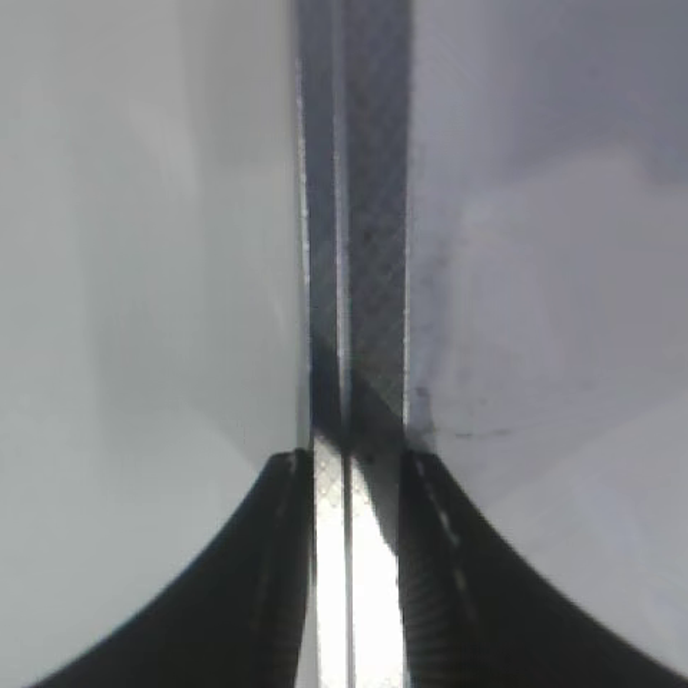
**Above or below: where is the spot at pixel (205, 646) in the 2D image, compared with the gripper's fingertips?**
below

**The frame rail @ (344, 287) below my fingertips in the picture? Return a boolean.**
false

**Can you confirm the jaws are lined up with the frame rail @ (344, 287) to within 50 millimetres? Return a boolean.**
true

